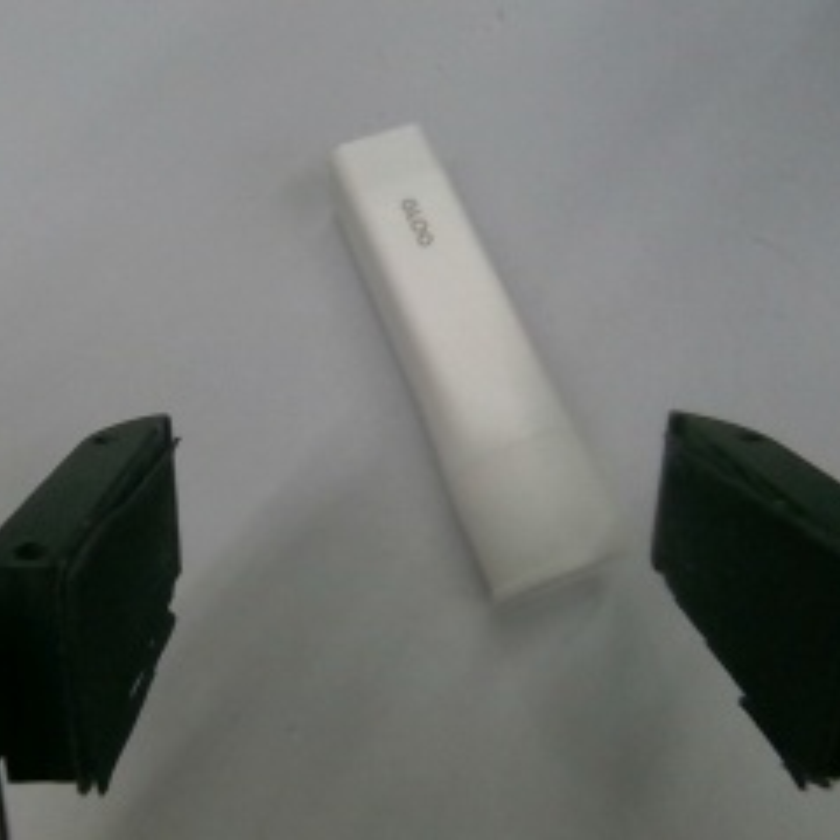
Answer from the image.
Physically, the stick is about 0.086m in length.
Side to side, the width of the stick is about 0.022m.
